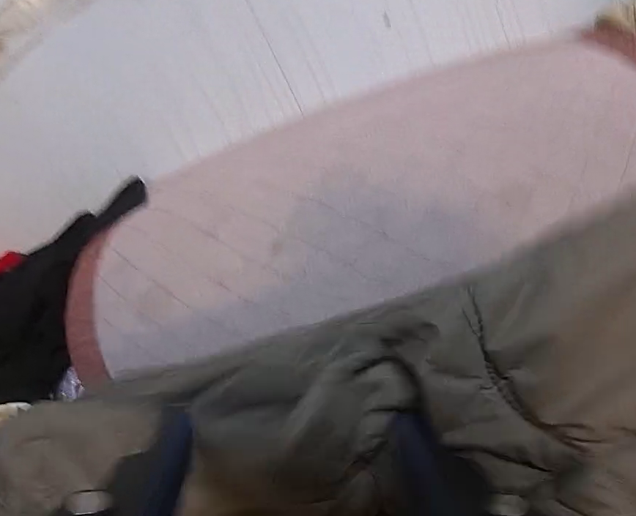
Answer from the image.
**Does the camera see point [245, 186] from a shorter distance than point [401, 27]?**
yes

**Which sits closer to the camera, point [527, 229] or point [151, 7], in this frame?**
point [527, 229]

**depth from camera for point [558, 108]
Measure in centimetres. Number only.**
34.7

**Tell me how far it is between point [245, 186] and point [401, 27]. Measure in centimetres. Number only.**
29.3

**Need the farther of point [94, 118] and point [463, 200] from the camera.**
point [94, 118]

